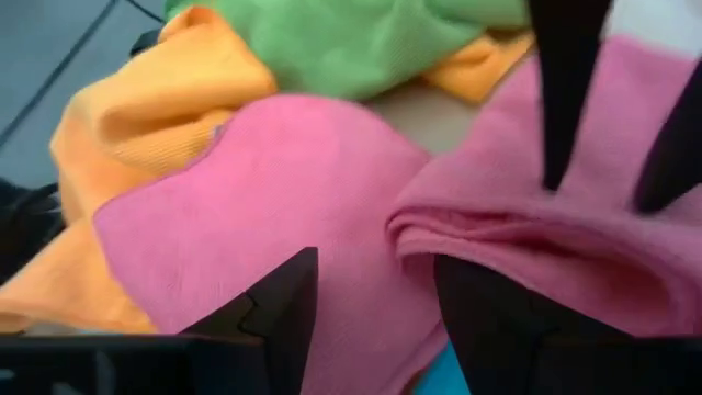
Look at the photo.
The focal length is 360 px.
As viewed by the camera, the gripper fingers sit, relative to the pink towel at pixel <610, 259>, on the left.
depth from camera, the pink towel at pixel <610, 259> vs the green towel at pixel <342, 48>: closer
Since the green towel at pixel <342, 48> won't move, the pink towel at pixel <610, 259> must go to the left in the image to meet it.
